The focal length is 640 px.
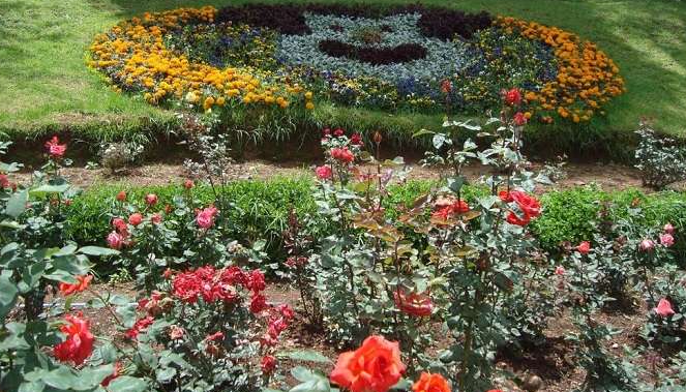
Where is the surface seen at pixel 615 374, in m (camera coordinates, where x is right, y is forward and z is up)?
(1.10, 2.57, -0.72)

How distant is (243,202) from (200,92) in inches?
81.0

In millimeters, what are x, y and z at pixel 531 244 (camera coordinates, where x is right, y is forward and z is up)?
(611, 2065, -158)

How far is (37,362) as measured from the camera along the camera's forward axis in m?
1.21

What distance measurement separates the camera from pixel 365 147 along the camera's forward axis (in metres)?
5.62

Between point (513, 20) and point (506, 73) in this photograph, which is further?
point (513, 20)

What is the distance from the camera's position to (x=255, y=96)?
564 cm

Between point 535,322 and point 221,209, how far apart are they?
1648 millimetres

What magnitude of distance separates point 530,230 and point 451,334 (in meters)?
1.75

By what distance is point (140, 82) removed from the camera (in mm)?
6002

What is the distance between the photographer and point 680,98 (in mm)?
7030

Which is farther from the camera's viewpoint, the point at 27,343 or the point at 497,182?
the point at 497,182

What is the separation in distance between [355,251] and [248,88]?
3.62 m

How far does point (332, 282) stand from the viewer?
2.70 metres

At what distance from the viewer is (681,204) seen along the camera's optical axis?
422 centimetres

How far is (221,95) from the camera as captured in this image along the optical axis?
18.8ft

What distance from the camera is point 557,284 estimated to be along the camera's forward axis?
299cm

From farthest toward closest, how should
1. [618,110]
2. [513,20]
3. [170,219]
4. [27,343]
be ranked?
[513,20] > [618,110] > [170,219] > [27,343]

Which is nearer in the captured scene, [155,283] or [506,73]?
[155,283]

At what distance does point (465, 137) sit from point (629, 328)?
2697mm

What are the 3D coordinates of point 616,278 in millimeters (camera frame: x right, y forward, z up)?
(1523, 3546, -462)

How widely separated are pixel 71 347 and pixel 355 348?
148cm

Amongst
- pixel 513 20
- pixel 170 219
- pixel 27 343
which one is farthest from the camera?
pixel 513 20
